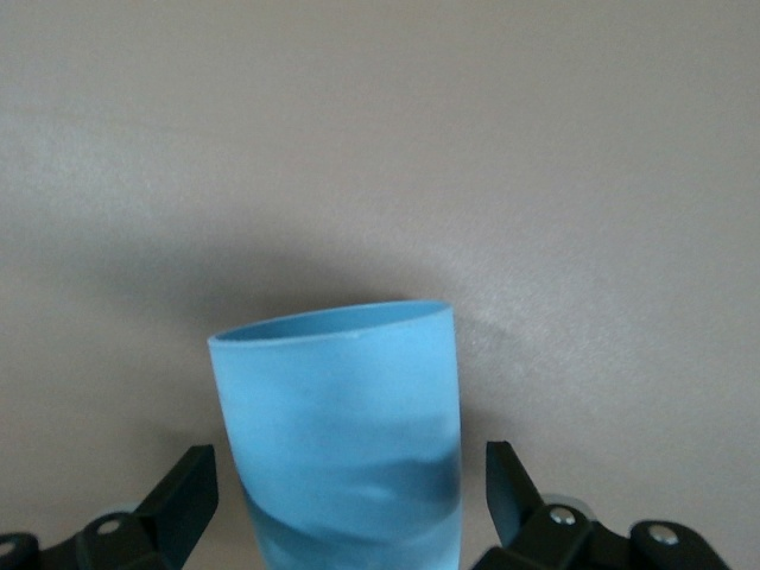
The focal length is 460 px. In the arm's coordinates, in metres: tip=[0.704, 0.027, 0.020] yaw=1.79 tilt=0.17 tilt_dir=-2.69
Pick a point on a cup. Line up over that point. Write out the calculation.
Cup: pixel (346, 441)
Going straight down, the gripper lands at: (352, 454)
Offset right in the image ≈ 0.003 m
Offset up in the image ≈ 0.017 m
Image right, in the arm's axes = (cos(yaw), sin(yaw)) = (cos(1.79), sin(1.79)) = (-0.217, 0.976)
Image up, in the arm's axes = (-sin(yaw), cos(yaw)) = (-0.976, -0.217)
Move = offset right · image right + offset up · image up = 0.003 · (-0.217, 0.976) + 0.017 · (-0.976, -0.217) = (-0.017, -0.001) m
Goal = tip + move = (0.704, 0.027) + (-0.017, -0.001) = (0.687, 0.026) m
Length of the move = √((-0.017)² + (-0.001)²) = 0.017 m
Lined up before moving (within 0.02 m)? 0.017 < 0.02, so yes
